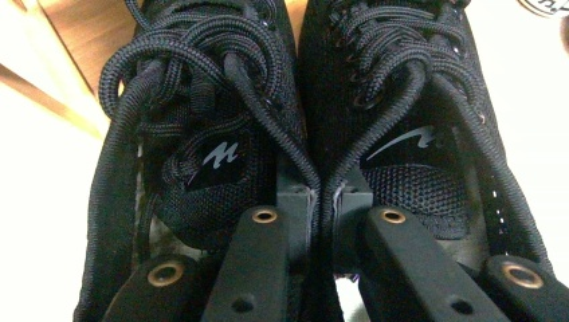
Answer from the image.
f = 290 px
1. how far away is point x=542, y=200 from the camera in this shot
Around 21.2 cm.
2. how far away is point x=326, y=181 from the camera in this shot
Around 8.3 cm.
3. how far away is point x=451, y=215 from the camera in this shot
Around 8.7 cm.
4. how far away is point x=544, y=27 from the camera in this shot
Around 25.5 cm.
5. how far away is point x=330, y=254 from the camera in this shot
Around 8.2 cm.
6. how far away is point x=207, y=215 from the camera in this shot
Around 9.1 cm.
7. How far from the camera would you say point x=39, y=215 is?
Around 20.1 cm.
